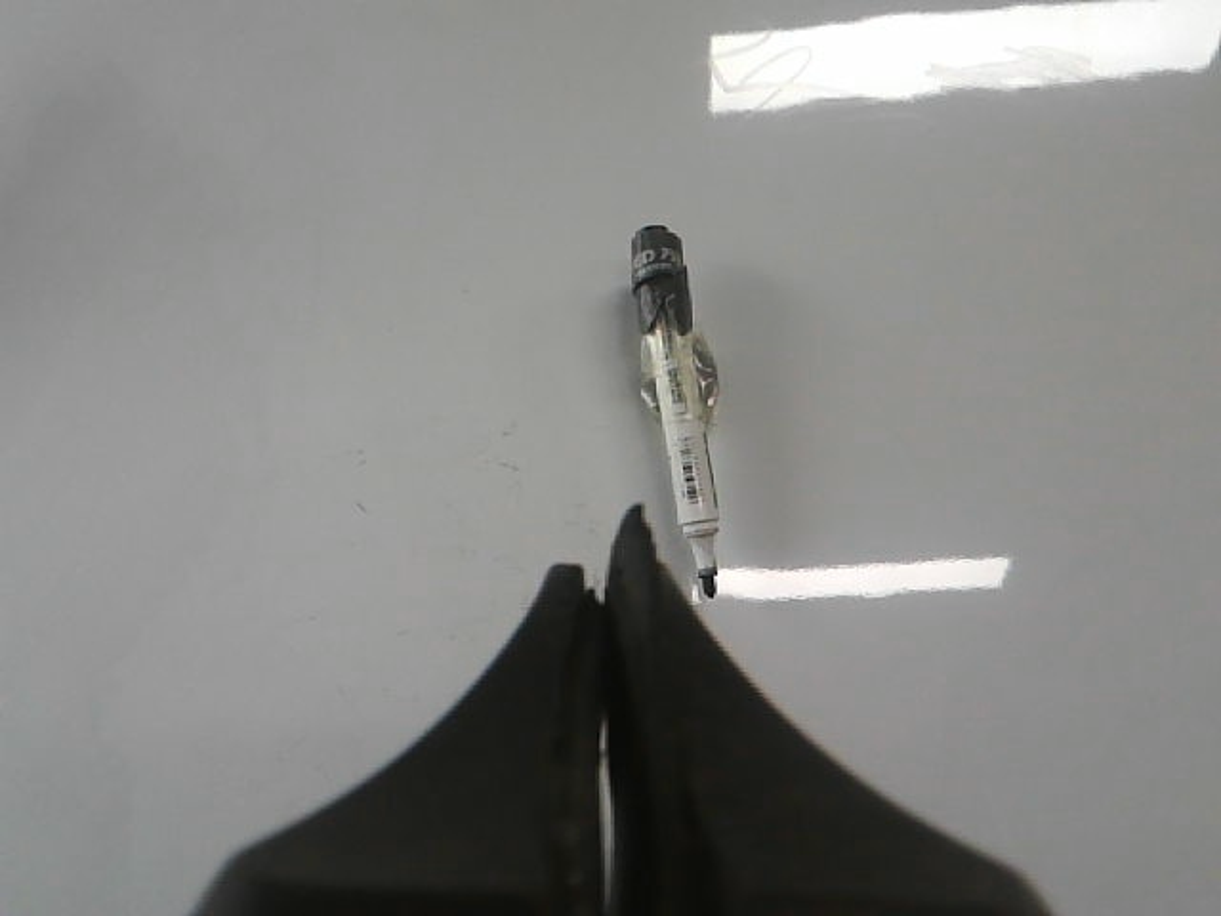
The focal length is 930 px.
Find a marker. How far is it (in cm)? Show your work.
Location: (678, 409)
Endpoints: (663, 226), (701, 594)
Size in pixels = √((701 − 663)² + (594 − 226)²) = 370 px
Actual size ≈ 13.5 cm
Distance from the camera = focal length × actual size ÷ size in pixels = 930 × 13.5 ÷ 370 = 33.9 cm
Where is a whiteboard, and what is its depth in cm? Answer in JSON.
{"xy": [289, 287], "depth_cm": 37.3}
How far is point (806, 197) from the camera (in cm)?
37.3
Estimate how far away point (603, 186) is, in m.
0.378
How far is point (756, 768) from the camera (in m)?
0.073
